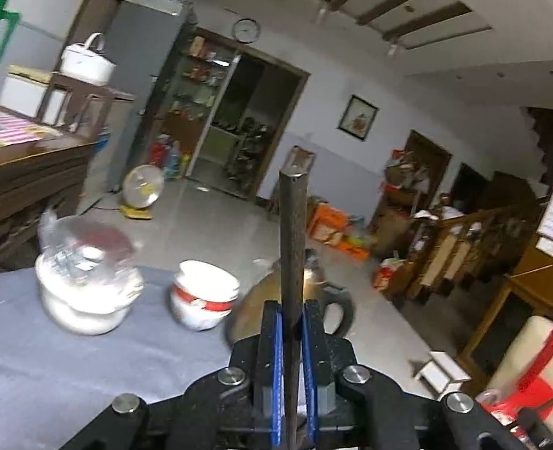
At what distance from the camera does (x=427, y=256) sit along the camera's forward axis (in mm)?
3159

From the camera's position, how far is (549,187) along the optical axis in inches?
157.62

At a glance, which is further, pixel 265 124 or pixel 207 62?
pixel 265 124

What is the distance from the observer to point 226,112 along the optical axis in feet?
15.733

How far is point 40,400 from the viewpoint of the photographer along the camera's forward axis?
1.005 ft

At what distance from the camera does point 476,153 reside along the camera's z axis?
5187 mm

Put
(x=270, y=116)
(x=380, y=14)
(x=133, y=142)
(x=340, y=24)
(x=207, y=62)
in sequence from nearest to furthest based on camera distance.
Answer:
1. (x=133, y=142)
2. (x=380, y=14)
3. (x=340, y=24)
4. (x=207, y=62)
5. (x=270, y=116)

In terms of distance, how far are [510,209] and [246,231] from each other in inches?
119.64

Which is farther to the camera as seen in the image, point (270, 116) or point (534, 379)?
point (270, 116)

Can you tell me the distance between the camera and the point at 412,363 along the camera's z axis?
7.012 feet

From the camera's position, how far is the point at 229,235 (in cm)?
318.8

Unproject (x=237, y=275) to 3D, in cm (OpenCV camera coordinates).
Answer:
(-28.5, 37.1, 245.4)

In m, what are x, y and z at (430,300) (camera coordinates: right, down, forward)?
(1.541, 0.759, 3.086)

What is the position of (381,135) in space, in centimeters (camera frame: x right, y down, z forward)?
(160.8, -138.2, 488.4)

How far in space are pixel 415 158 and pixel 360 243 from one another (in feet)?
6.066

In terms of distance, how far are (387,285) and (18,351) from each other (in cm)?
347.2

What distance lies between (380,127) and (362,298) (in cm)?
293.3

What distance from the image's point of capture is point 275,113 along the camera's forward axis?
4.853 m

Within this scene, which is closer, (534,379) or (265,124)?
(534,379)

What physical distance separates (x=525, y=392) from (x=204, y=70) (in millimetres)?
4929

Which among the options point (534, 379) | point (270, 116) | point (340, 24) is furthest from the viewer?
point (270, 116)

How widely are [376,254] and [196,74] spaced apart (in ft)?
12.147

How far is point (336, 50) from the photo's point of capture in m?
4.350
